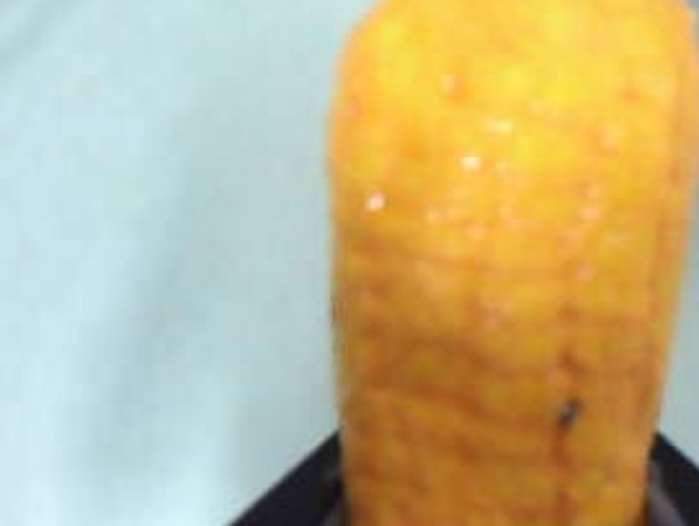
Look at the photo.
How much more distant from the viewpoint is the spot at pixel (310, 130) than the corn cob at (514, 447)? 2.0 inches
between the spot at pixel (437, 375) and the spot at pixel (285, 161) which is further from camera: the spot at pixel (285, 161)
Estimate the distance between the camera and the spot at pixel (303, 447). 6.0 inches
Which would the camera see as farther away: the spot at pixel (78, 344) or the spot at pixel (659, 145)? the spot at pixel (78, 344)
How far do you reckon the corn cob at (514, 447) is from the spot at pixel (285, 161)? 2.5 inches
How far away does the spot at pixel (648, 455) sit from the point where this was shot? 4.3 inches
